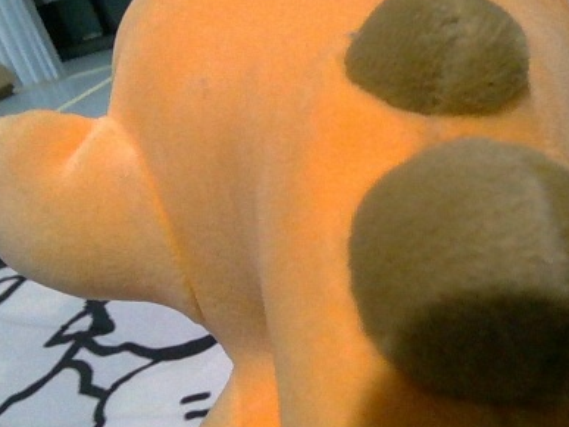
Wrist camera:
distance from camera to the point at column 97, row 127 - 118mm
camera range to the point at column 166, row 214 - 106mm
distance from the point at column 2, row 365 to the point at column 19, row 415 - 79mm
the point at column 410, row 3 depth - 61mm
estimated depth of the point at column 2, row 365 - 474mm
